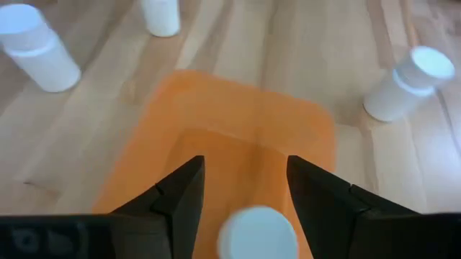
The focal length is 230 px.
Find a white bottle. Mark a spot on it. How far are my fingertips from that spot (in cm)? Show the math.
Where the fingertips would meet: at (251, 169), depth ≈ 10.9 cm
White bottle: at (32, 44), depth ≈ 18.5 cm
Ahead = object depth − fingertip depth = 18.5 − 10.9 = 7.6 cm
Right of the fingertips ≈ -16.8 cm
Down from the fingertips ≈ -8.7 cm
Total distance = √(ahead² + right² + down²) = √(7.6² + (-16.8)² + (-8.7)²) = 20.4 cm
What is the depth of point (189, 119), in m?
0.23
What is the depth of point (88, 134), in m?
0.21
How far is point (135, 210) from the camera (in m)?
0.06
